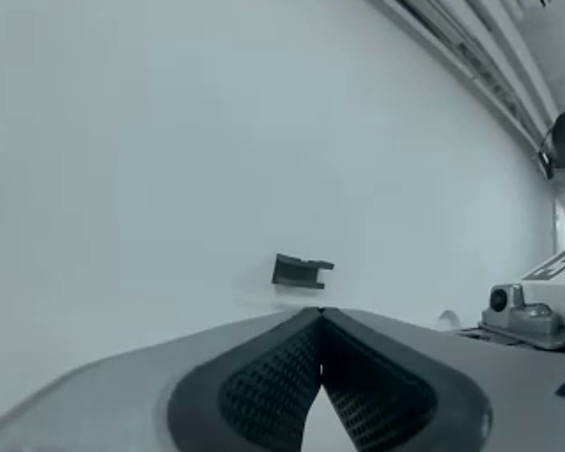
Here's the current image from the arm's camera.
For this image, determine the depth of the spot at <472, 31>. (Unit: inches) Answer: ~42.1 in
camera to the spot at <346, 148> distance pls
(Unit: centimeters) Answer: ~99.4 cm
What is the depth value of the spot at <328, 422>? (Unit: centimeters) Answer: ~94.4 cm
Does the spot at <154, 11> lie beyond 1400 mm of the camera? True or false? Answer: false
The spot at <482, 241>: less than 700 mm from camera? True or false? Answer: false
